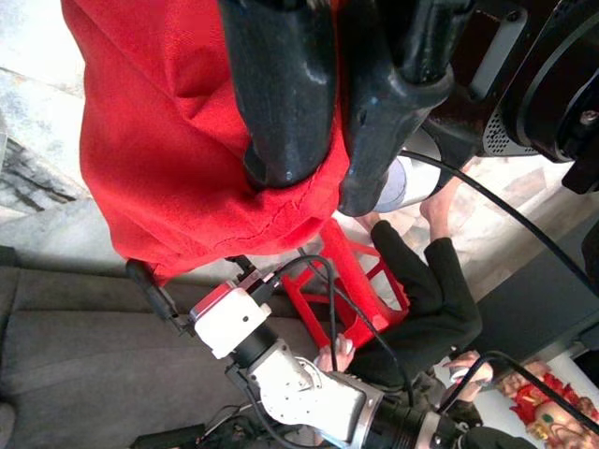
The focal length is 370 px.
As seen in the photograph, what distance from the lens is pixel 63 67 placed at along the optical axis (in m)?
0.756

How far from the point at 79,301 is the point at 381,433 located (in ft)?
2.986

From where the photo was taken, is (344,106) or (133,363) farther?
(133,363)

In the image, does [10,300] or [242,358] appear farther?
[10,300]

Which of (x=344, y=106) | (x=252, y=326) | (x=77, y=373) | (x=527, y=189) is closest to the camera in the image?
(x=344, y=106)

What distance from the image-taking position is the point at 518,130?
210 millimetres

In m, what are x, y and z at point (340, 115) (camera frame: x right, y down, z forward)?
(0.007, -0.019, 0.066)

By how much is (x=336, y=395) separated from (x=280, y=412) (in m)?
0.052

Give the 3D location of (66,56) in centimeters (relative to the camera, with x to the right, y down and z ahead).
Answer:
(-48.1, -34.3, 74.4)

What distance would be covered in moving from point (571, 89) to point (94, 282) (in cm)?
112.0

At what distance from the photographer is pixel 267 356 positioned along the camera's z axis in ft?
1.043

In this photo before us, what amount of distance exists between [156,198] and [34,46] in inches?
33.30

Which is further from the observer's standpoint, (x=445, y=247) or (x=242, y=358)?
(x=445, y=247)

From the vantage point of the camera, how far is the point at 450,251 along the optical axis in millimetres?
1082

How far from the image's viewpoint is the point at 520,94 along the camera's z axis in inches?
7.68

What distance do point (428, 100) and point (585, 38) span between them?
168 mm

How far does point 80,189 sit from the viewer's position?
935 mm

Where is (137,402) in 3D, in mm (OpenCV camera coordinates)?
(-404, 439, 895)

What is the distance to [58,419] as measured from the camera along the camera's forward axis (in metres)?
0.803

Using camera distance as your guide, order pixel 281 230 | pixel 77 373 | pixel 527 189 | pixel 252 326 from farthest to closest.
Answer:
pixel 527 189, pixel 77 373, pixel 252 326, pixel 281 230

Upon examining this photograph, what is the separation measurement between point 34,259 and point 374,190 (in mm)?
1218

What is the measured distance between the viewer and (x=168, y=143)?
0.119m

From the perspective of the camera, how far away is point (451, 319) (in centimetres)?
98.9
